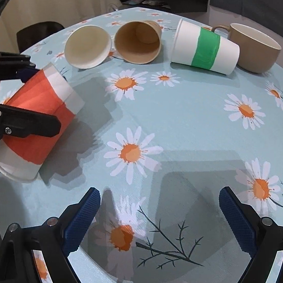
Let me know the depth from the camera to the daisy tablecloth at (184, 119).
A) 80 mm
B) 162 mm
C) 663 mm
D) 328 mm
B
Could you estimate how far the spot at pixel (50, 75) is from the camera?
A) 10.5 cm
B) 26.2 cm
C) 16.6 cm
A
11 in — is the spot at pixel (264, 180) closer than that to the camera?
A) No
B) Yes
B
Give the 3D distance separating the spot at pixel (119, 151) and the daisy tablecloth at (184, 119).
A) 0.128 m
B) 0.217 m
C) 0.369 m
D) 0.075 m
D
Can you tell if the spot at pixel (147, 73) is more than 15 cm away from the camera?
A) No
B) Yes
B
